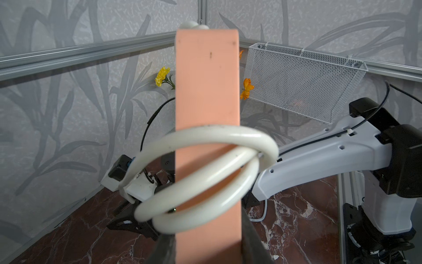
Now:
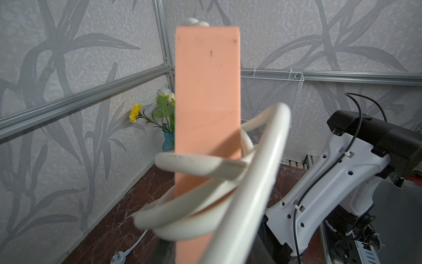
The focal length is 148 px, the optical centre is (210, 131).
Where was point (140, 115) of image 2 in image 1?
[166, 80]
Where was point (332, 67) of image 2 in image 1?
[407, 61]
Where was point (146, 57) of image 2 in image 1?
[180, 15]
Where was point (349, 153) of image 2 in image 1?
moved
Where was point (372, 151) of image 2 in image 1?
moved
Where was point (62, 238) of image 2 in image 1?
[81, 185]
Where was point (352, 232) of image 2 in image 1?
[378, 252]
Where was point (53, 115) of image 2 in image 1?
[81, 60]
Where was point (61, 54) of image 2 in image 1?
out of view
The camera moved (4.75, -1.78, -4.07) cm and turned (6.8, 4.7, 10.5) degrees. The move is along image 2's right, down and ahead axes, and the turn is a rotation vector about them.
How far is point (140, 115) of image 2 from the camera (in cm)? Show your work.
Same point in image 1: (166, 80)
Lens distortion: small
Without the rotation = (166, 80) rotated by (-6.8, -4.7, -10.5) degrees = (147, 108)
Disparity in x = 147 - 140 = 7 px, too small to triangulate
Estimated depth ≈ 59.1 cm
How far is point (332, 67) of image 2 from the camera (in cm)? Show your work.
Same point in image 1: (407, 61)
Lens distortion: small, but non-square pixels can throw off triangulation
Estimated depth ≈ 54.0 cm
